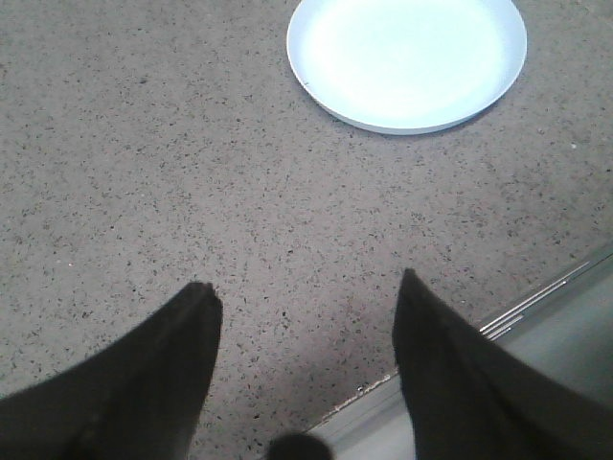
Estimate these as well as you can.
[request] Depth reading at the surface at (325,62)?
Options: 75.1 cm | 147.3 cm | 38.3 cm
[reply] 38.3 cm
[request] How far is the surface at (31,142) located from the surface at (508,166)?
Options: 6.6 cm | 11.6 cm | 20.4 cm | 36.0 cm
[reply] 36.0 cm
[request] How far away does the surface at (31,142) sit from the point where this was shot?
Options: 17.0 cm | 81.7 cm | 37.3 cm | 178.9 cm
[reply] 37.3 cm
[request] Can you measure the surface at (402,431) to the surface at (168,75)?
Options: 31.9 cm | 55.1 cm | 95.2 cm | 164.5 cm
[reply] 31.9 cm
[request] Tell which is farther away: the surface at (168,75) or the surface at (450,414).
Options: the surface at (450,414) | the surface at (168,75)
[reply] the surface at (168,75)
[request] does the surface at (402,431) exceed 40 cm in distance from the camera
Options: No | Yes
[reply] No
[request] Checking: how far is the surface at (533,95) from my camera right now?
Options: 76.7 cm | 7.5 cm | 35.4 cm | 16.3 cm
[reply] 35.4 cm
